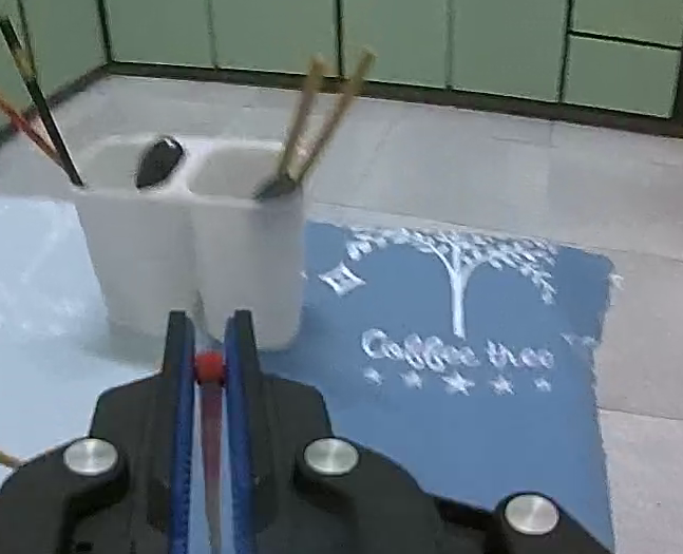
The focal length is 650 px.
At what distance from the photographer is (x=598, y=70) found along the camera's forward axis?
1.820m

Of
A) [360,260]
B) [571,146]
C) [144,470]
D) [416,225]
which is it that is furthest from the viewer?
[571,146]

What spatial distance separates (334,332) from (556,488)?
191 mm

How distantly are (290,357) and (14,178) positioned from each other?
1.546m

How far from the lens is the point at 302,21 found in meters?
2.010

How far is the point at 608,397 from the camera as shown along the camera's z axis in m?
1.073

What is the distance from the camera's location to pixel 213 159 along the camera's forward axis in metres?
0.412

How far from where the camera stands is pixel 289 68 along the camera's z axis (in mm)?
2130

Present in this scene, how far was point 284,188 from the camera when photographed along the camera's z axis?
36.3 cm

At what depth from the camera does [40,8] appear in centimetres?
184.7

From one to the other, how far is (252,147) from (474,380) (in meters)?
0.214

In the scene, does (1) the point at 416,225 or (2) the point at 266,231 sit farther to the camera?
(1) the point at 416,225

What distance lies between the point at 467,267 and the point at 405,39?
1615 mm

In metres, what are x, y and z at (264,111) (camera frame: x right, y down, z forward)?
(-0.241, -0.528, 2.010)

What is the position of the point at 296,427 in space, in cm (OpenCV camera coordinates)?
(-0.6, 2.3, 9.7)

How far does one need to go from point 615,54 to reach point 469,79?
1.601 ft

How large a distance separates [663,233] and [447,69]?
0.887 m

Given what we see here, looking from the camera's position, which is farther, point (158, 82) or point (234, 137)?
point (158, 82)

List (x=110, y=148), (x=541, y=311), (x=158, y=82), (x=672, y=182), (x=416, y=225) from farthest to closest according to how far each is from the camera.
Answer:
1. (x=158, y=82)
2. (x=672, y=182)
3. (x=416, y=225)
4. (x=541, y=311)
5. (x=110, y=148)

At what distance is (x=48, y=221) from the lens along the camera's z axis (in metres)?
0.557

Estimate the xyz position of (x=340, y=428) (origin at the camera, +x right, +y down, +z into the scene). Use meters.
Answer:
(0.002, 0.093, 0.390)

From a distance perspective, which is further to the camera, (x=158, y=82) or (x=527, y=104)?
(x=158, y=82)

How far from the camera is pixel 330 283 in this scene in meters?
0.500
